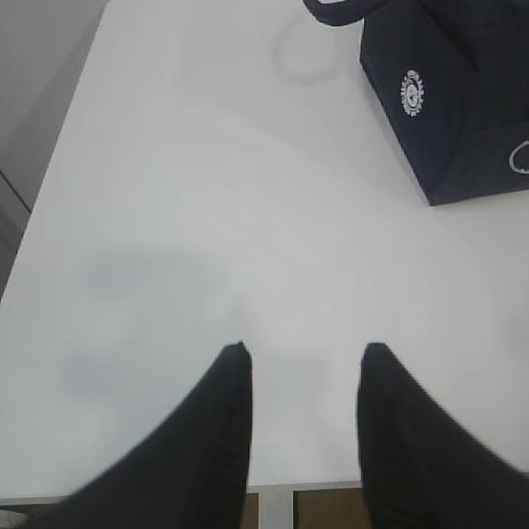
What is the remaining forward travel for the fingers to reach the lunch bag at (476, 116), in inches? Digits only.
10.7

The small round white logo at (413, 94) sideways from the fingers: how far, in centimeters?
8.7 right

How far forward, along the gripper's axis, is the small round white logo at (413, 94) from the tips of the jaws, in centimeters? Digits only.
34.1

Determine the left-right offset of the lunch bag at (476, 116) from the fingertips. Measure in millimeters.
114 right

